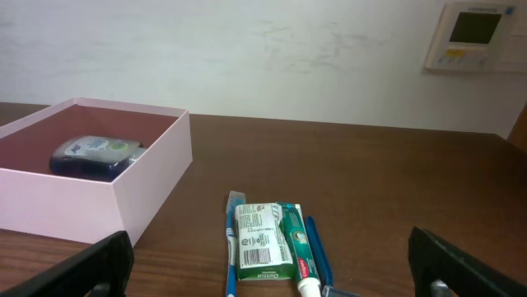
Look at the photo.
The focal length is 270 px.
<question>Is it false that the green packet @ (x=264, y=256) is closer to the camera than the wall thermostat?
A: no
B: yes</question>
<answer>A</answer>
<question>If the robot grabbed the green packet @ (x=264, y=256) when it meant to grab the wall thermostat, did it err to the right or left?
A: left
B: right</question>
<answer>A</answer>
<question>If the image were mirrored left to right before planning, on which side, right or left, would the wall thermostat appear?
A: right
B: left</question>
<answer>B</answer>
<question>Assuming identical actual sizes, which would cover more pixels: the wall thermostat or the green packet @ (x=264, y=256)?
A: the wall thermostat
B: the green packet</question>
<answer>B</answer>
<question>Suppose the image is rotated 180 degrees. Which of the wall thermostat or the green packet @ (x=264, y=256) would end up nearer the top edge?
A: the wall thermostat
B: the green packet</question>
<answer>B</answer>
